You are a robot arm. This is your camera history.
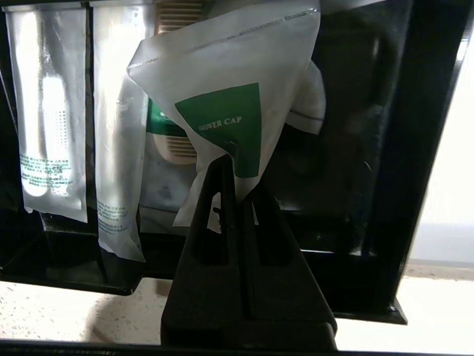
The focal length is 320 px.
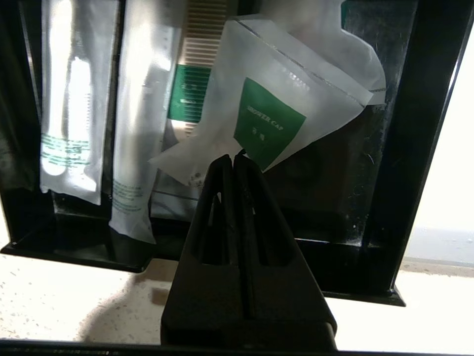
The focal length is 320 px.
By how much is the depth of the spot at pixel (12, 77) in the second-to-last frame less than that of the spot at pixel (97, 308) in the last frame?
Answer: 79 mm
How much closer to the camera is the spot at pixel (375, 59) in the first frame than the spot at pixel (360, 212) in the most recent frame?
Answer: 40 mm
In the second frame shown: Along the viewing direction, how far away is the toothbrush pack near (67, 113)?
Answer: ~164 mm
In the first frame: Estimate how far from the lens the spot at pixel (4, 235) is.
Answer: ~164 mm
